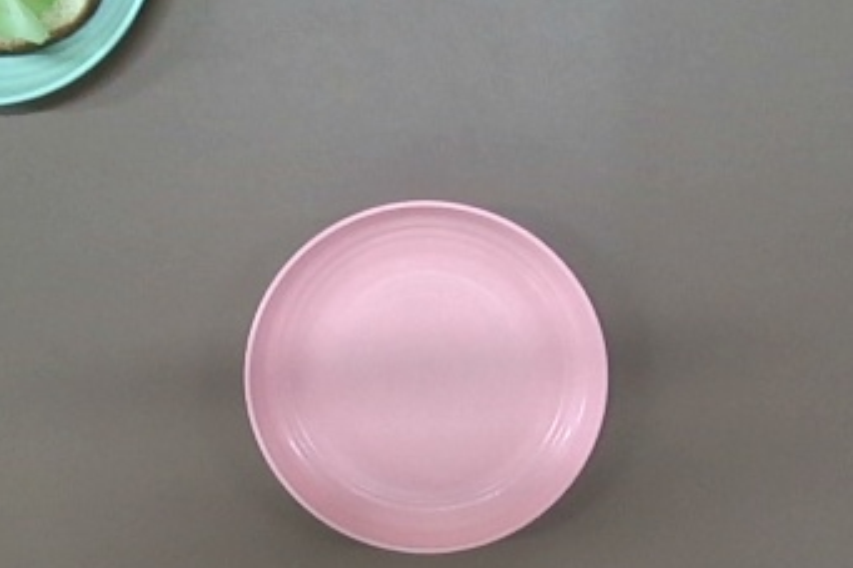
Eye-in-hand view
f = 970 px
Would the pink plate at column 423, row 376 go between two walls 40 centimetres apart?
yes
From the camera, how far is the pink plate at column 423, row 376 (cm)? Roughly is fine. Say it as you would aloud.
fifty-five centimetres
